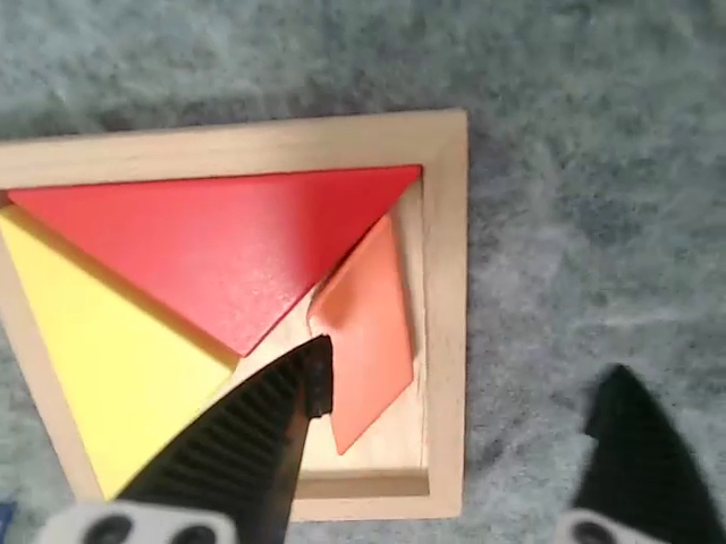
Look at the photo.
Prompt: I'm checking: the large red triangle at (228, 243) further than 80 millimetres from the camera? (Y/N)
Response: Y

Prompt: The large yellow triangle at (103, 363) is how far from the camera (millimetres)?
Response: 144

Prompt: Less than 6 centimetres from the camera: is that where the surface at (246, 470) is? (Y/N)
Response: N

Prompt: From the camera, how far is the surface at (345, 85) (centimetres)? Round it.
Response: 12

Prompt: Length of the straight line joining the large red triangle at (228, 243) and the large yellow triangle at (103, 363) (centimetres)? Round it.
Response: 5

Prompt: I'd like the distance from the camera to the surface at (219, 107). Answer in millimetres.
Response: 124

